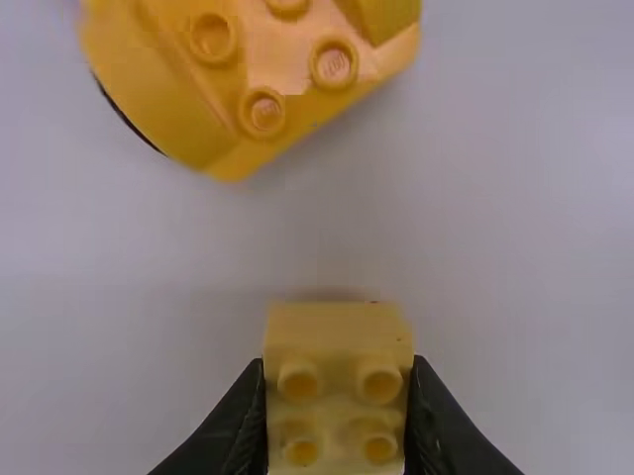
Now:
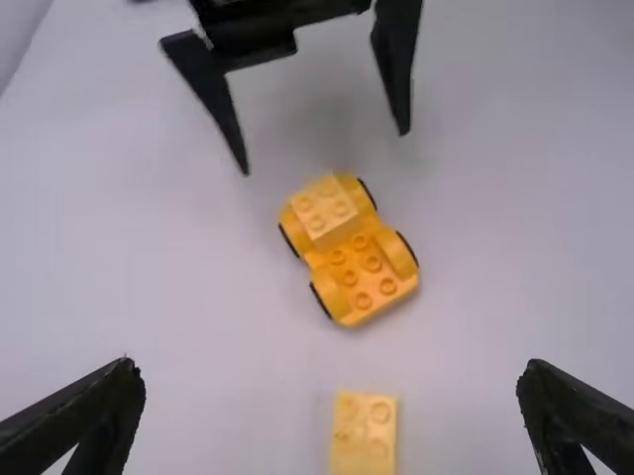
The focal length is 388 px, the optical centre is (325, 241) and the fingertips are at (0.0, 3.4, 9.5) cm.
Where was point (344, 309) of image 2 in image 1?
[209, 144]
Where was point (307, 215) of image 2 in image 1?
out of view
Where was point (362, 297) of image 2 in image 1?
[261, 103]
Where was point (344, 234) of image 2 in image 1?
out of view
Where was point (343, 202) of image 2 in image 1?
out of view
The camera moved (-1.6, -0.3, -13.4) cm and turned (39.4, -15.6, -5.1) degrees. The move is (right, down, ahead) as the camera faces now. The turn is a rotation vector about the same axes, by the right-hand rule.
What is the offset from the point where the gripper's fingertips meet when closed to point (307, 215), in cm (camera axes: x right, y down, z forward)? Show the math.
In image 1: out of view, so can't triangulate
Depth ≈ 23.1 cm
Right of the camera = (x − centre x) × depth ÷ focal length = (307 − 325) × 23.1 ÷ 388 = -1.1 cm
Down from the camera = (y − centre y) × depth ÷ focal length = (215 − 241) × 23.1 ÷ 388 = -1.5 cm
Offset = (right, down, depth) − fingertips = (-1.1, -1.5, 23.1) − (0.0, 3.4, 9.5) = (-1.1, -4.9, 13.6) cm
Between the fingers? no
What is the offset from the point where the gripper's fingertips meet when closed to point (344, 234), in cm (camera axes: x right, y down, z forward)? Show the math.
In image 1: out of view, so can't triangulate
Depth ≈ 23.0 cm
Right of the camera = (x − centre x) × depth ÷ focal length = (344 − 325) × 23.0 ÷ 388 = 1.1 cm
Down from the camera = (y − centre y) × depth ÷ focal length = (234 − 241) × 23.0 ÷ 388 = -0.4 cm
Offset = (right, down, depth) − fingertips = (1.1, -0.4, 23.0) − (0.0, 3.4, 9.5) = (1.1, -3.8, 13.5) cm
Between the fingers? no
